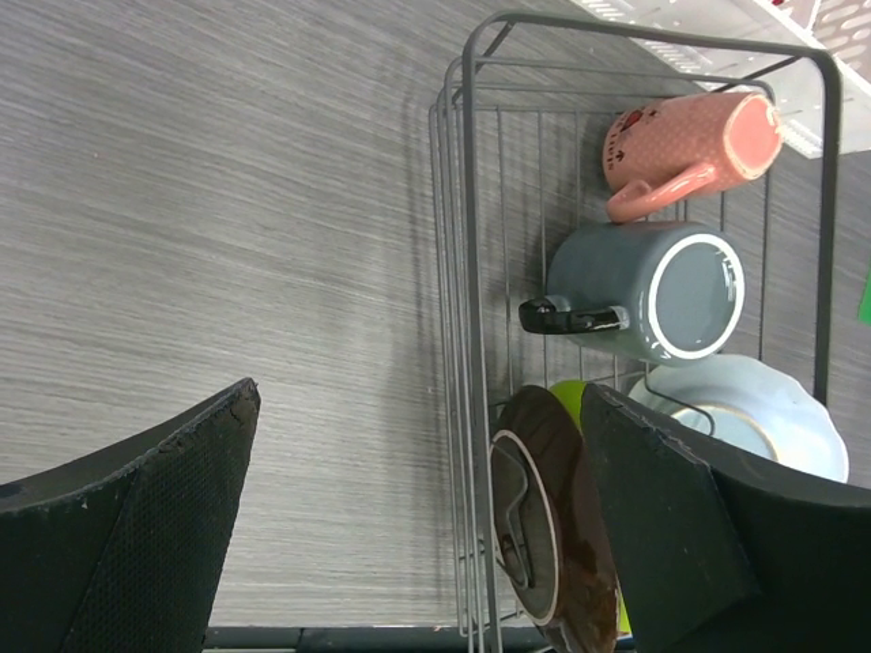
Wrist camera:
**Turn the image a quarter turn anticlockwise: which of the dark grey mug near (x=645, y=291) or the pink mug near (x=675, y=148) is then nearer the right-hand edge?**
the dark grey mug

**To push the dark grey mug near (x=645, y=291) off the farther of the photo's left and right edges, which side of it do I poke, left or right?**
right

**To nudge the dark grey mug near (x=645, y=291) with the gripper, which way should the gripper head, left or right, from the camera's view?**
right

**Should the camera swing right or left to carry the pink mug near (x=675, y=148) away from the centre of the view?**
left

**If you crop this photo a little at a time from the bottom edge, which of the dark grey mug near (x=645, y=291) or the pink mug near (x=675, y=148) gets cut off first?**
the dark grey mug

